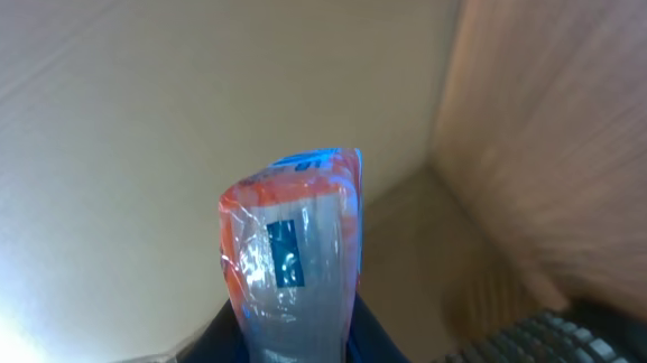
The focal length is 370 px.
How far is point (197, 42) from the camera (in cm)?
21.6
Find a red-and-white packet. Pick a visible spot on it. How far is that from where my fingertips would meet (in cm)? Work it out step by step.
Where the fingertips would meet: at (297, 293), depth ≈ 9.5 cm
Red-and-white packet: at (293, 252), depth ≈ 6.8 cm
Ahead = object depth - fingertip depth = 6.8 - 9.5 = -2.7 cm
Right of the fingertips ≈ -0.1 cm
Down from the fingertips ≈ -1.8 cm
Distance = sqrt(ahead^2 + right^2 + down^2) = sqrt((-2.7)^2 + (-0.1)^2 + (-1.8)^2) = 3.2 cm
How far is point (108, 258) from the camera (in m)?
0.386
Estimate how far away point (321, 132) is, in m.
0.415
